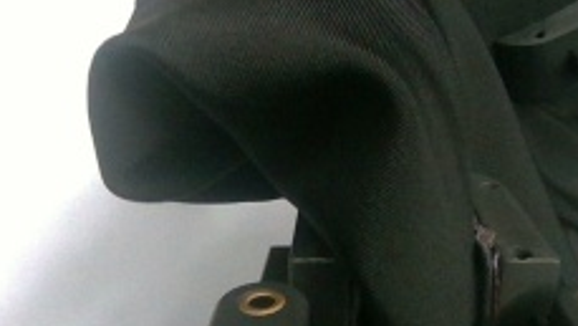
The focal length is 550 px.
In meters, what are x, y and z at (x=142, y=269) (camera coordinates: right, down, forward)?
(-0.060, 0.044, 0.233)

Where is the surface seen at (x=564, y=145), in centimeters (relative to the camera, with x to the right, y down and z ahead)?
(8.6, -0.6, 16.4)

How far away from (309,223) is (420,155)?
23 millimetres

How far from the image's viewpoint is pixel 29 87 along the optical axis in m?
0.28

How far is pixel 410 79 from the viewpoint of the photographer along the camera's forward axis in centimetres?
8.2

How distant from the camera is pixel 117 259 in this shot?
0.766 feet

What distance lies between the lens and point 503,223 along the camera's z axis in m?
0.09

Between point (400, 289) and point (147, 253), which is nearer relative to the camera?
point (400, 289)

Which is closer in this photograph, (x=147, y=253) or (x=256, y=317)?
(x=256, y=317)

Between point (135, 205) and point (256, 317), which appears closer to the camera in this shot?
point (256, 317)

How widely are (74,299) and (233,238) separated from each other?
0.223 feet

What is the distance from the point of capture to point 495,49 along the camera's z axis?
0.495 ft

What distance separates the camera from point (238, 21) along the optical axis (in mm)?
83

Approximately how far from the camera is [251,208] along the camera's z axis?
0.851 feet

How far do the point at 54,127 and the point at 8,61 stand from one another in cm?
4.8

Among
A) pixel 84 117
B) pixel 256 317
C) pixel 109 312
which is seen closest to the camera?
pixel 256 317

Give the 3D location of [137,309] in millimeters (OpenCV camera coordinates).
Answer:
(-59, 58, 221)

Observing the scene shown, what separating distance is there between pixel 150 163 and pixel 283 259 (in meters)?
0.04

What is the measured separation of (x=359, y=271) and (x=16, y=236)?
0.639 ft

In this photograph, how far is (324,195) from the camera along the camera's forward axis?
82 mm

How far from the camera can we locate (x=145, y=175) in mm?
115

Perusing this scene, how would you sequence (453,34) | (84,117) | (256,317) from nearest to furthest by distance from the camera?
(256,317) < (453,34) < (84,117)
